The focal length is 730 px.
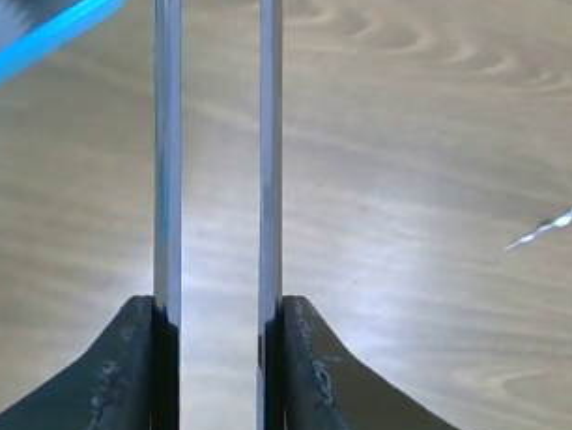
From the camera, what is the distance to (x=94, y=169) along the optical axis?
34.0 centimetres

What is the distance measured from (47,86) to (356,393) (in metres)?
0.277

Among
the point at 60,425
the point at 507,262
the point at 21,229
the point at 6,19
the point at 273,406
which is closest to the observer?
the point at 60,425

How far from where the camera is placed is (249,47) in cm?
34.6

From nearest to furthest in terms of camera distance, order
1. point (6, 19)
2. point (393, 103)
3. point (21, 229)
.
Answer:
point (6, 19) < point (21, 229) < point (393, 103)

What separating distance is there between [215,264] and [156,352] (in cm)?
24.0

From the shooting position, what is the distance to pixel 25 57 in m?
0.296

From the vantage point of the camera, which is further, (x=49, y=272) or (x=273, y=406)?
(x=49, y=272)

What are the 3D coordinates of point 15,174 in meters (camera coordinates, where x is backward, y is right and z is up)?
(-0.333, -0.127, 0.019)

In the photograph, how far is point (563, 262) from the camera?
39.6cm

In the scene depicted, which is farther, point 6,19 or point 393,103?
point 393,103

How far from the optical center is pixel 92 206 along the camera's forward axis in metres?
0.343

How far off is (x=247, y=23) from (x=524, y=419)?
0.847 ft

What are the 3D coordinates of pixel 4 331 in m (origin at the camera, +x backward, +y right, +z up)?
(-0.344, -0.137, -0.057)

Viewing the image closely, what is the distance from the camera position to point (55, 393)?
0.297 ft

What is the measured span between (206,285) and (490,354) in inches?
6.20

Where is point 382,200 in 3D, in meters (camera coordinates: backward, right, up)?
(-0.371, 0.047, 0.007)

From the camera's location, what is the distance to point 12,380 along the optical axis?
34.8 cm

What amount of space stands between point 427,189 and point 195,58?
5.22 inches

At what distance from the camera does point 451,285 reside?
0.386 meters

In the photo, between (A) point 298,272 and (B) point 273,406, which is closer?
(B) point 273,406

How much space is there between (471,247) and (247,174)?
123 millimetres

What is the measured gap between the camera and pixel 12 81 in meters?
0.327
